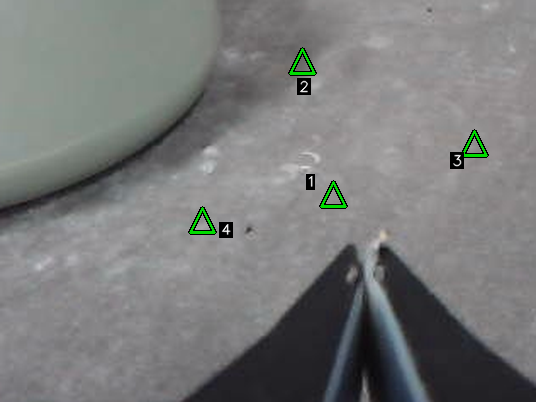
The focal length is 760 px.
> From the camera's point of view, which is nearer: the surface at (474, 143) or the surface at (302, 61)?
surface at (474, 143)
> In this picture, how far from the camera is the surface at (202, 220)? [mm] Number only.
352
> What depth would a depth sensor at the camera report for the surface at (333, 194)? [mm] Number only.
354
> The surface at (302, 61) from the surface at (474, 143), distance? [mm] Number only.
135
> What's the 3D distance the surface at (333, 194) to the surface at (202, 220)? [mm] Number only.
60
